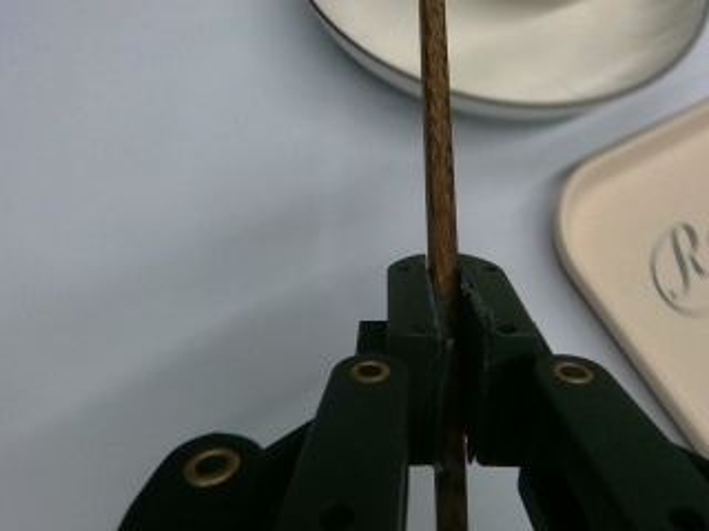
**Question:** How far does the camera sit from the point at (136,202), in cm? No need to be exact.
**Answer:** Depth: 18 centimeters.

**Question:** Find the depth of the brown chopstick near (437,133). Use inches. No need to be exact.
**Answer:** 4 inches from the camera.

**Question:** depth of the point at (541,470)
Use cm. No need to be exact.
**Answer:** Close to 7 centimeters.

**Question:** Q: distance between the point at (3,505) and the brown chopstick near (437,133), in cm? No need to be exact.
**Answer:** About 16 centimeters apart.

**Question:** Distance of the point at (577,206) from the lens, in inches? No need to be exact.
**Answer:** That's 7 inches.

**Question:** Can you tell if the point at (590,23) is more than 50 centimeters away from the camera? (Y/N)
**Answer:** N

